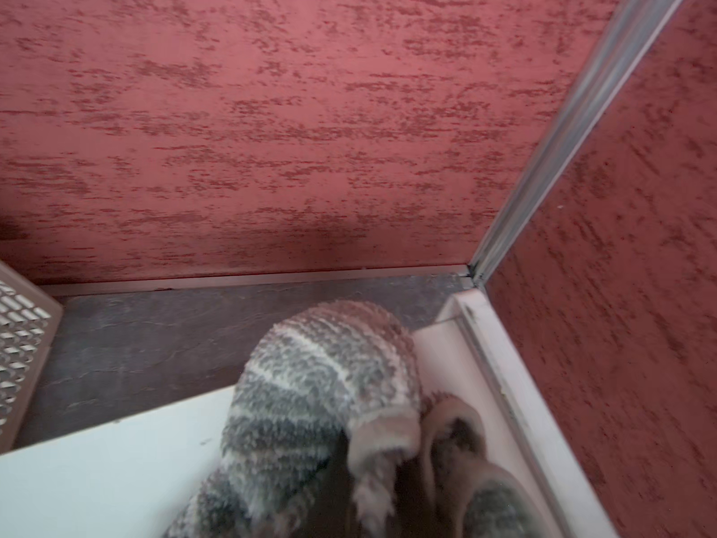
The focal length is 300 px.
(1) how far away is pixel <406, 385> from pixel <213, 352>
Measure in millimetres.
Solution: Roughly 474 millimetres
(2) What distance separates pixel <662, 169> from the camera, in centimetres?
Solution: Roughly 29.2 centimetres
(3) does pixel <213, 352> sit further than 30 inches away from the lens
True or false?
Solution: False
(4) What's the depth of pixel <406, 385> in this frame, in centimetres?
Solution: Roughly 7.2 centimetres
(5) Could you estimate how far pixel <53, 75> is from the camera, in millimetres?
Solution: Roughly 294 millimetres
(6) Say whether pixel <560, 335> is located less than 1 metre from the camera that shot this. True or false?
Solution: True
